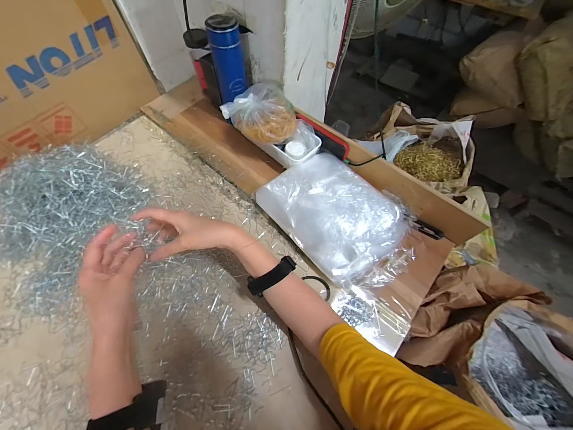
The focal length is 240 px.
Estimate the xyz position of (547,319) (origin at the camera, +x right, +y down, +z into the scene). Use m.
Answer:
(0.520, 0.208, 0.482)

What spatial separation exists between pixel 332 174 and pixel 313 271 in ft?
0.674

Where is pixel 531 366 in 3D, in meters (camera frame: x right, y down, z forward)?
(0.498, 0.307, 0.490)

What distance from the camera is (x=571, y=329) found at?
0.472m

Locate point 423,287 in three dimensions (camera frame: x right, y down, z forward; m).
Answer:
(0.253, 0.133, 0.446)

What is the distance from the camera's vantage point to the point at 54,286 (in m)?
0.421

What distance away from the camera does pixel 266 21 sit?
44.9 cm

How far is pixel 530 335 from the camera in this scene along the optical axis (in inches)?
19.87

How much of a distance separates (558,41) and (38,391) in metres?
1.850

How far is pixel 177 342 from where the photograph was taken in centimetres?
40.2

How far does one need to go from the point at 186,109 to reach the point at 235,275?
1.579 ft

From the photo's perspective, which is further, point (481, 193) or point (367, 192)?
point (481, 193)

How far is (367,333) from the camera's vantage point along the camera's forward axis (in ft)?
1.344

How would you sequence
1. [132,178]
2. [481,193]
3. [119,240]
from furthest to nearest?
[481,193]
[132,178]
[119,240]

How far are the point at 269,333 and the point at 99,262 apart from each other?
275mm

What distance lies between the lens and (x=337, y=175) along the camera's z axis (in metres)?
0.510

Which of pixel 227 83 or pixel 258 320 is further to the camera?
pixel 227 83

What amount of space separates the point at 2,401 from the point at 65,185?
1.127 ft

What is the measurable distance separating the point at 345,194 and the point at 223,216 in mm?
259

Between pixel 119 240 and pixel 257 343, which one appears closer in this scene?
pixel 119 240

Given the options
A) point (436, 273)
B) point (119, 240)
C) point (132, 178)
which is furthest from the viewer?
point (132, 178)

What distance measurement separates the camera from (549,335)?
0.494 meters

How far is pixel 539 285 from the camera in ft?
3.739
